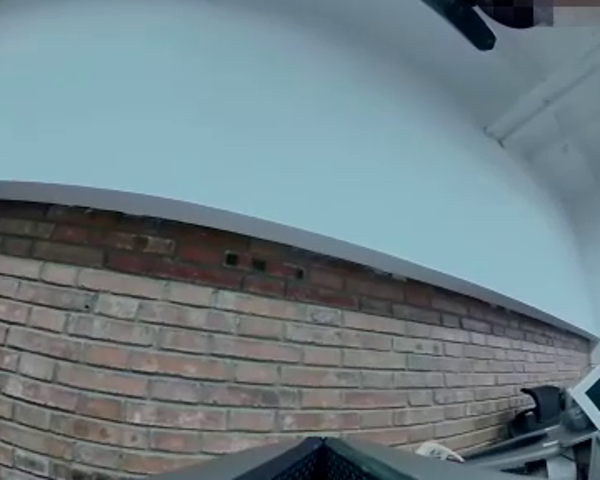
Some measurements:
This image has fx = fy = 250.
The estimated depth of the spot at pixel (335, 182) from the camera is 781 millimeters.
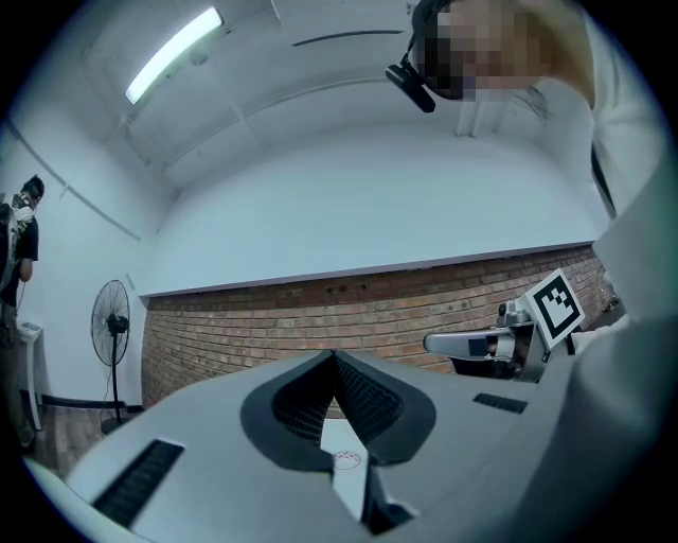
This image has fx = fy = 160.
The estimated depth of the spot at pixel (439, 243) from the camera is 767 millimeters.
